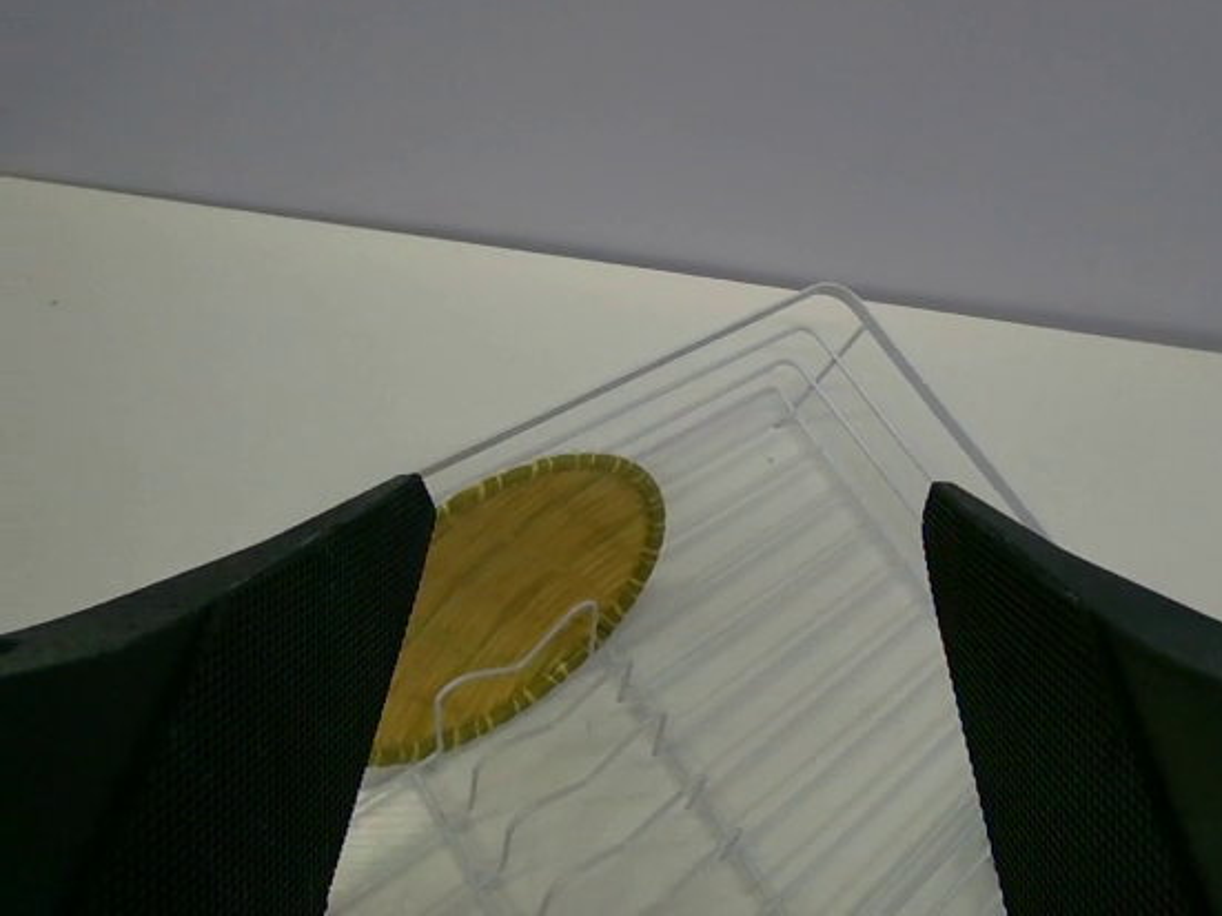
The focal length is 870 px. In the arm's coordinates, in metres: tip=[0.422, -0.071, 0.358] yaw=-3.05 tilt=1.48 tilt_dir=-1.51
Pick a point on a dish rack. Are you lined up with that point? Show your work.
Dish rack: pixel (843, 584)
Spot straight below the gripper: (480, 802)
Gap right in the image ≈ 0.203 m
Gap up in the image ≈ 0.138 m
Image right, in the arm's axes = (cos(yaw), sin(yaw)) = (cos(-3.05), sin(-3.05)) = (-0.996, -0.091)
Image up, in the arm's axes = (-sin(yaw), cos(yaw)) = (0.091, -0.996)
Move = gap right × image right + gap up × image up = 0.203 × (-0.996, -0.091) + 0.138 × (0.091, -0.996) = (-0.190, -0.156) m
New position = tip + move = (0.422, -0.071) + (-0.190, -0.156) = (0.232, -0.227) m
Distance to move = √((-0.190)² + (-0.156)²) = 0.246 m
Lined up (within 0.02 m)? 0.246 ≥ 0.02, so no
